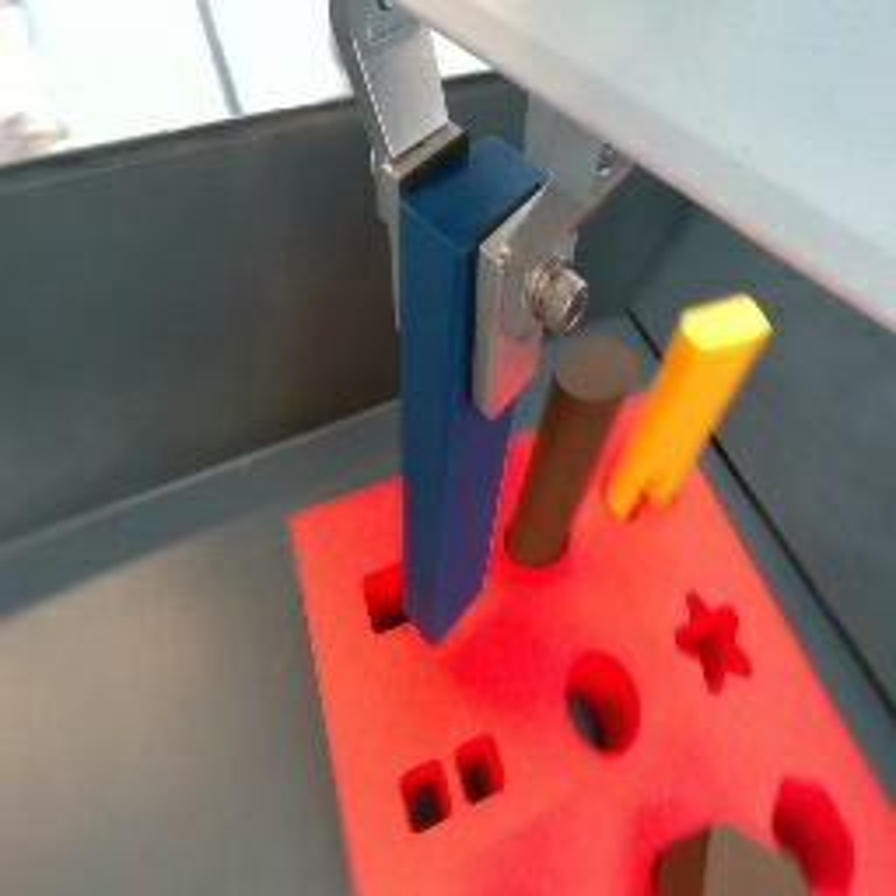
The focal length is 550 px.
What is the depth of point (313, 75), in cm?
35.6
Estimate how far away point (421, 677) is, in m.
0.252
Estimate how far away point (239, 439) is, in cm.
34.9
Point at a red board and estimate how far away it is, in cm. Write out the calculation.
Pixel: (463, 768)
Edges: (325, 726), (794, 644)
Size in pixels = √((794 − 325)² + (726 − 644)²) = 476 px
Physical size ≈ 23.3 cm
Depth = focal length × physical size ÷ size in pixels = 550 × 23.3 ÷ 476 = 26.9 cm
